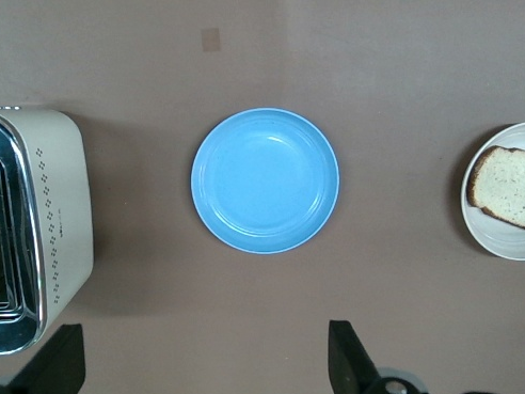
Quick one: lateral offset from the jaws to the toaster at x=4, y=166 in centimetres? left 20.4
Does the blue plate at x=266, y=166 sit on the left-hand side of the gripper in this picture? no
How far must I push the gripper forward so the fingertips line up with the toaster at x=4, y=166 in centimetres? Leave out the unit. 22.3
